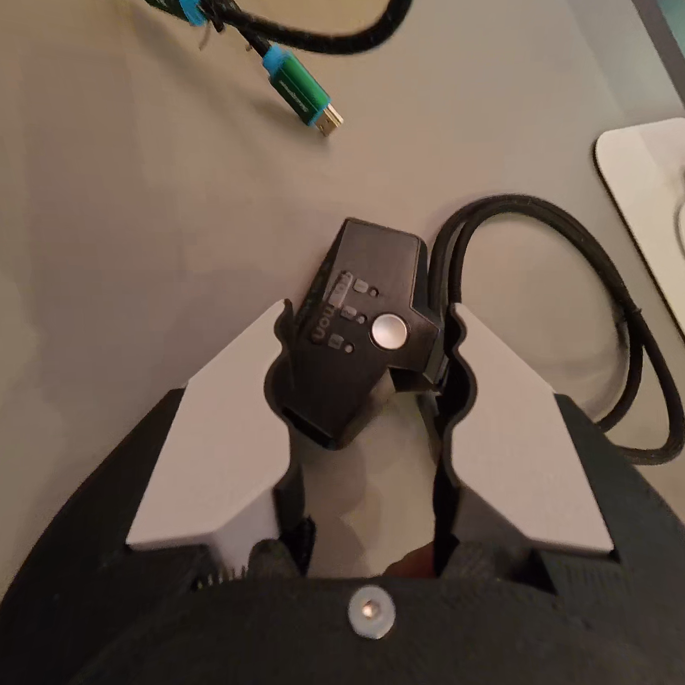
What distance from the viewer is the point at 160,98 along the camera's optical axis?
0.588 feet

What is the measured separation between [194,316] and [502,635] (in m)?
0.147

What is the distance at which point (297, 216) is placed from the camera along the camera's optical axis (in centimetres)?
18.7

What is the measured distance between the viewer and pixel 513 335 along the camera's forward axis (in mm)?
212

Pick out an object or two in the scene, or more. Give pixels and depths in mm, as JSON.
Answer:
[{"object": "grey table", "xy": [55, 181], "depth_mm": 158}, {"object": "black switch", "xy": [365, 321], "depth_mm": 151}]

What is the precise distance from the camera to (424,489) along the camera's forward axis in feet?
0.571

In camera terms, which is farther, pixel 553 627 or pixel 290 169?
pixel 290 169

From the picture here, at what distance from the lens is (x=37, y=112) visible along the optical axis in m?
0.161

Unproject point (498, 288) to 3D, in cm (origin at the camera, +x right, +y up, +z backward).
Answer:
(9.1, 3.1, -21.6)

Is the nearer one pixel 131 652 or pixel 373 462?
pixel 131 652

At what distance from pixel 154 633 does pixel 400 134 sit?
0.777 ft

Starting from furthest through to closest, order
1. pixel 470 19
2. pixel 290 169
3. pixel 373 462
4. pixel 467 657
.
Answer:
pixel 470 19 → pixel 290 169 → pixel 373 462 → pixel 467 657

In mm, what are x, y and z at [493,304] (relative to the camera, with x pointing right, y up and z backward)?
(86, 22, -212)

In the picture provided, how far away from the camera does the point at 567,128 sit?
0.273m

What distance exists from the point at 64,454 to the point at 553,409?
151 millimetres

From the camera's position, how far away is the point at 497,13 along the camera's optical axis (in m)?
0.277

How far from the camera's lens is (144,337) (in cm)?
15.4

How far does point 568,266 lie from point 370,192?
13.9 cm
